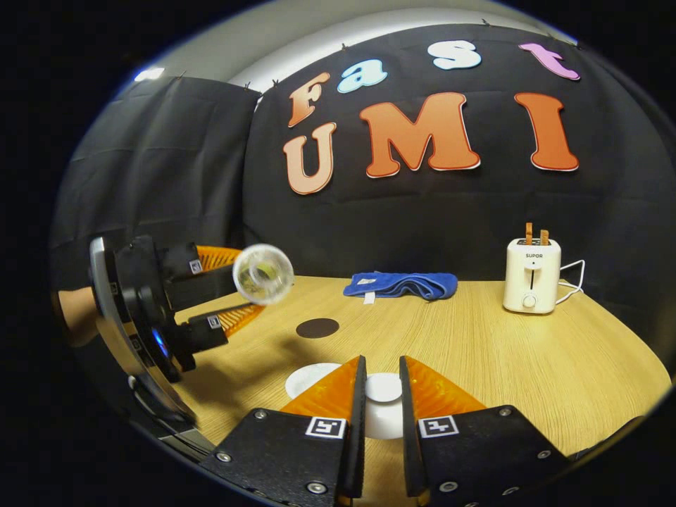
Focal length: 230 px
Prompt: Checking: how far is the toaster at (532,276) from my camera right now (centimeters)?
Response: 29.6 cm.

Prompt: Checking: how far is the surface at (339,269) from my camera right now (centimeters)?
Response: 84.7 cm.

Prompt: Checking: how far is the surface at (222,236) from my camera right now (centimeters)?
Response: 100.5 cm.

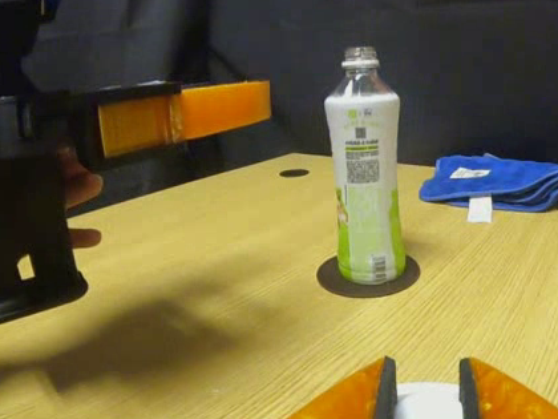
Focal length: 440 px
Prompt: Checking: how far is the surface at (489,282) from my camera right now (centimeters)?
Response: 32.3 cm.

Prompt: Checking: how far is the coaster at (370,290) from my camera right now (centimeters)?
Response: 35.3 cm.

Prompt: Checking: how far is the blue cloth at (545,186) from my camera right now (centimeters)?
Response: 44.6 cm.

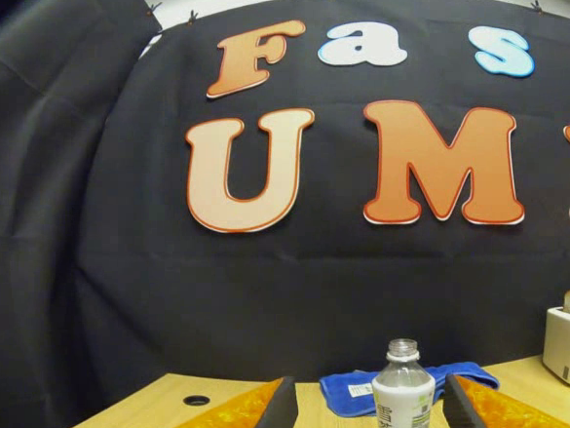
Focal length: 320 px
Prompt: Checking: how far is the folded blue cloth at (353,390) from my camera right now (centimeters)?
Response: 47.1 cm.

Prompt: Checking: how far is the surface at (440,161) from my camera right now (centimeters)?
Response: 56.4 cm.

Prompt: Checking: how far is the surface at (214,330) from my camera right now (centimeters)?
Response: 60.1 cm.

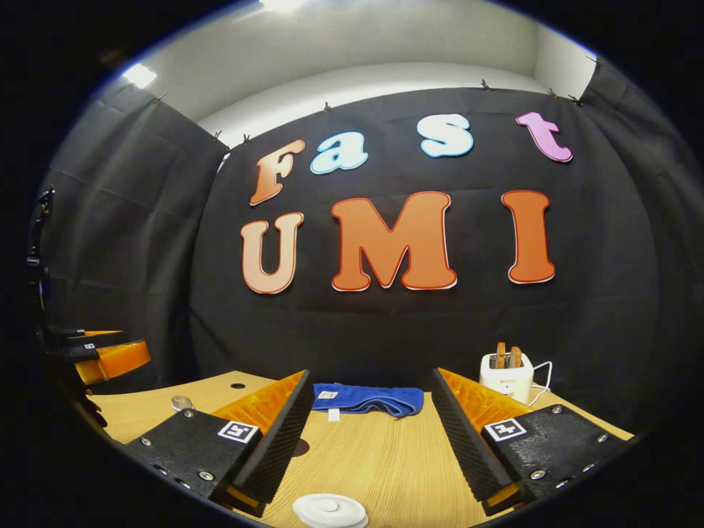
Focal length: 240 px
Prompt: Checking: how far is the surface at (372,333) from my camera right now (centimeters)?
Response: 62.2 cm.

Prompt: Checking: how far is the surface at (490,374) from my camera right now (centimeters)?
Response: 36.3 cm.

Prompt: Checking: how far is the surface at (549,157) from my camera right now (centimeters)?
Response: 46.2 cm.

